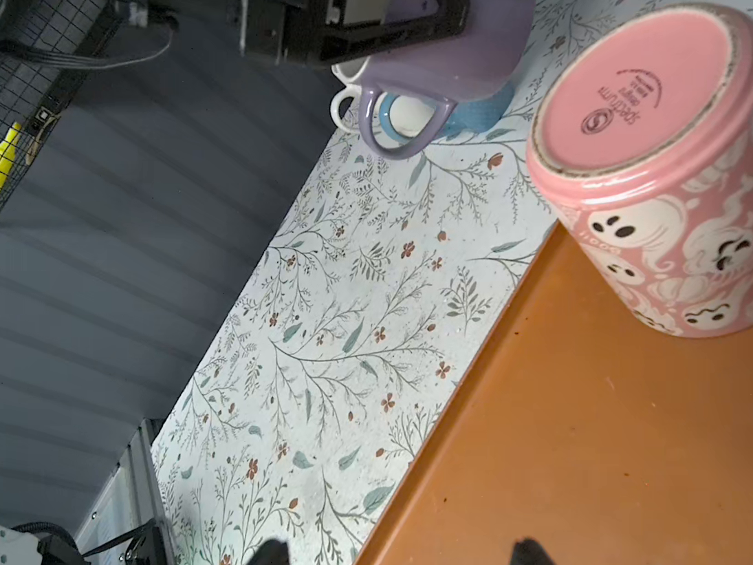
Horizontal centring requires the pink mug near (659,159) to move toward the left.
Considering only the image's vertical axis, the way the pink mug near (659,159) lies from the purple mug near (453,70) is down.
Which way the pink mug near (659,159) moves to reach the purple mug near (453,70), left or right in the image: left.
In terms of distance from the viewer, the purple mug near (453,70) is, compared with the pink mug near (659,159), farther.
